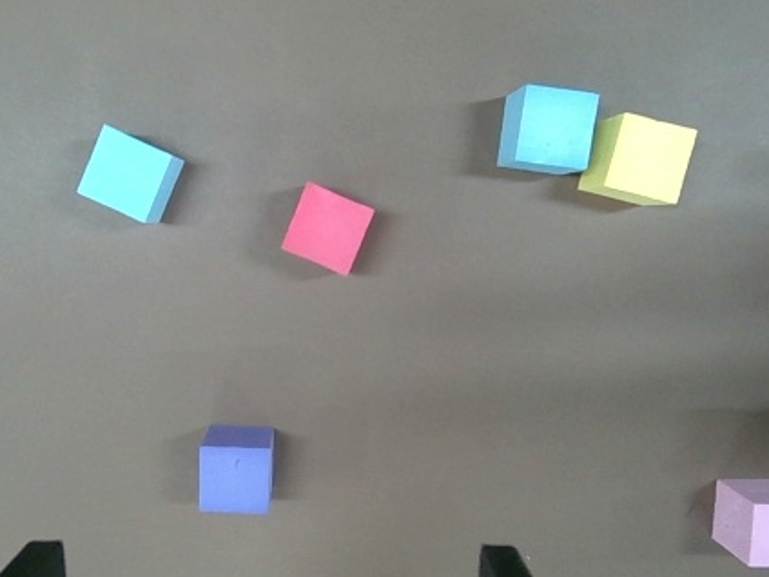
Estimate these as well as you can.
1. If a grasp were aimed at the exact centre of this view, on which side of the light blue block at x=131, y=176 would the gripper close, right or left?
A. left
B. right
B
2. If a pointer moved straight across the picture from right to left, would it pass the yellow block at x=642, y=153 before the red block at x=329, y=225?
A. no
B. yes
B
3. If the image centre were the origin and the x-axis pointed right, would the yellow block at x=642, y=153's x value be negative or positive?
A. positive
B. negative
A
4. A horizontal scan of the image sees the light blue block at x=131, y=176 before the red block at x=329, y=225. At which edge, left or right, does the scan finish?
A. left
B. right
B
